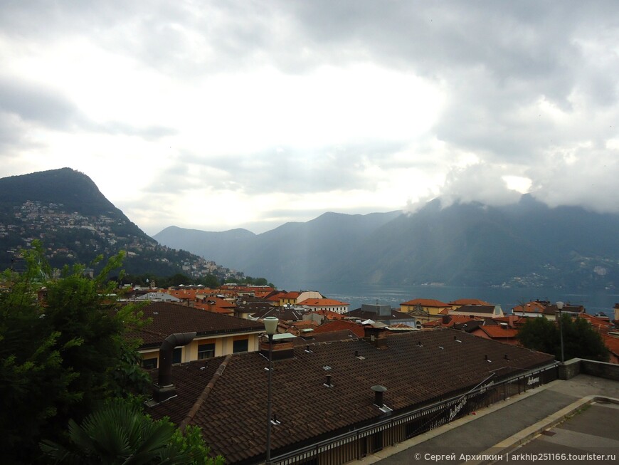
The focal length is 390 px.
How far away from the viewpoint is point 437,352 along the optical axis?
18203mm

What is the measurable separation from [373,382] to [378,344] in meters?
3.96

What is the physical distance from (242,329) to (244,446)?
12245 mm

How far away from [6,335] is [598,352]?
42540 mm

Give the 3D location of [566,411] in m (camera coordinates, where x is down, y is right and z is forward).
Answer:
(5.65, 8.11, 12.16)

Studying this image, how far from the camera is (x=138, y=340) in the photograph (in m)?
6.79

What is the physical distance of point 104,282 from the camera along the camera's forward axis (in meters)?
6.87

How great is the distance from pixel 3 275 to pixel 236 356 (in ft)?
29.0

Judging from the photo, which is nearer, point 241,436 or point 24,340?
point 24,340

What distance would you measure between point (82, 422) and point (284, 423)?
608 centimetres

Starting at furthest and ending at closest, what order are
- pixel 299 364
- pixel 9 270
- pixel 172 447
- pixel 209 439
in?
1. pixel 299 364
2. pixel 209 439
3. pixel 9 270
4. pixel 172 447

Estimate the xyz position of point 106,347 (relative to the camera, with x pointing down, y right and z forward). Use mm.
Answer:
(1669, -2942, 5590)

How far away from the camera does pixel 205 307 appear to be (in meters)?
53.5

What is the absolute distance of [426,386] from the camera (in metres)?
13.9

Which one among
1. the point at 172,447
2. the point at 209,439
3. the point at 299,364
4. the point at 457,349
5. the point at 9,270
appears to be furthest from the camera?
the point at 457,349

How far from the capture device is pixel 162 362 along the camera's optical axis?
1096 centimetres

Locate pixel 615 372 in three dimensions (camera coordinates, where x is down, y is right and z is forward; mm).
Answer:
(6154, 13485, 17031)

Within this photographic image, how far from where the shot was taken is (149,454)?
407cm

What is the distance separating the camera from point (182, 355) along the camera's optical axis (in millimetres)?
18641

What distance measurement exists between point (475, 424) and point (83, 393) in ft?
34.7

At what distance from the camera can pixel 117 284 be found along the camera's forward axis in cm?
650

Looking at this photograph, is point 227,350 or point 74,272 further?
point 227,350

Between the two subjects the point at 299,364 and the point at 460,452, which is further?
the point at 299,364
